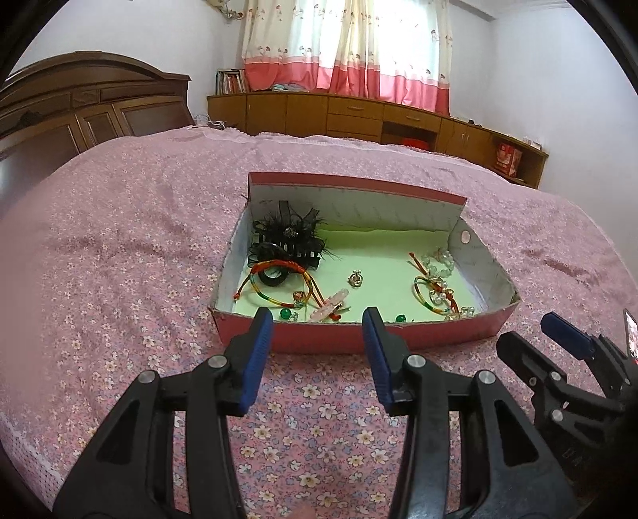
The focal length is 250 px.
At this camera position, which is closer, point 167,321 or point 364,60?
point 167,321

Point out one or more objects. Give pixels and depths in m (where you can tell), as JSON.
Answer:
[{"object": "jewelry", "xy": [433, 288], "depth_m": 0.252}, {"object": "red box", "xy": [359, 339]}, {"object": "pink floral bed", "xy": [120, 248], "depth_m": 0.257}]

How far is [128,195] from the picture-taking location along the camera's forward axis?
38.8cm

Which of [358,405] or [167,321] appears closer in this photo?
[358,405]

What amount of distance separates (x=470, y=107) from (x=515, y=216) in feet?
8.856

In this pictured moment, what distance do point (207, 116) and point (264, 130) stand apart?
56.5 centimetres

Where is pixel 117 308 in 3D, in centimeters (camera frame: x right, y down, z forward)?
(-20.0, 5.4, 18.4)

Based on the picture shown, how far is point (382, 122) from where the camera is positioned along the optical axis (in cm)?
199.8

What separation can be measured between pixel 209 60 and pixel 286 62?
0.770 meters

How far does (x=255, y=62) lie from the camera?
1.821 m

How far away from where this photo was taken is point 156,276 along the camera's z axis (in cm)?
23.2

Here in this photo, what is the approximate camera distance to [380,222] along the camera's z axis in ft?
0.973

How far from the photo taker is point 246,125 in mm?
2004

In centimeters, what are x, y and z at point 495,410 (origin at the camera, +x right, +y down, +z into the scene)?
(5.3, 4.6, 4.6)

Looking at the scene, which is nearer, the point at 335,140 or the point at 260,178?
the point at 260,178

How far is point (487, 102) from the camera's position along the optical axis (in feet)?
6.457

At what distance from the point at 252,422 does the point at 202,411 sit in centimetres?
11.1

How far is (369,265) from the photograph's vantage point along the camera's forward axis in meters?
0.275
